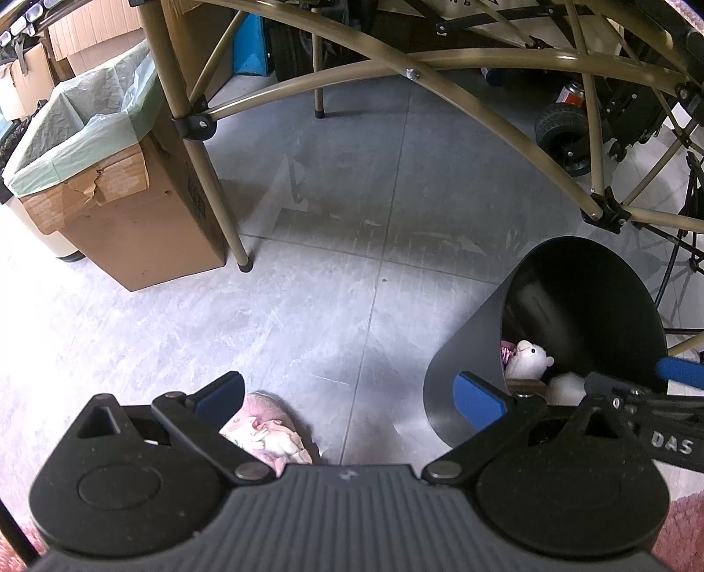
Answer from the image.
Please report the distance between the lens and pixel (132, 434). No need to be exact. It's roughly 0.06 meters from the lens.
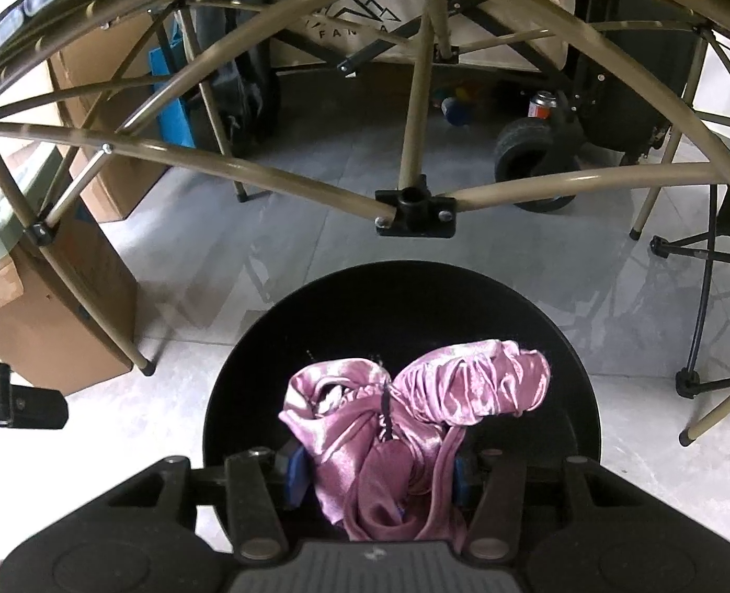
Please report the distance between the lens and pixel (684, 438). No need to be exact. It's roughly 0.38 meters from the lens.
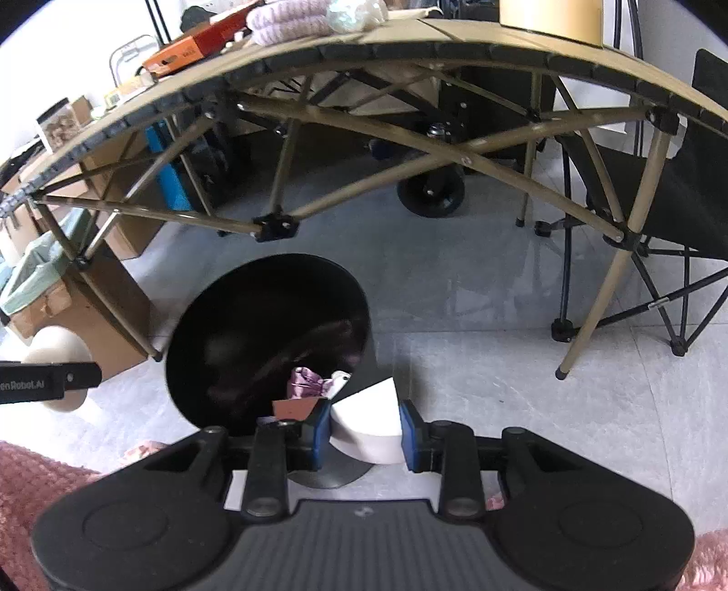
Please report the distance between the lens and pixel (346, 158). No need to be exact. It's roughly 1.09 meters from the lens.
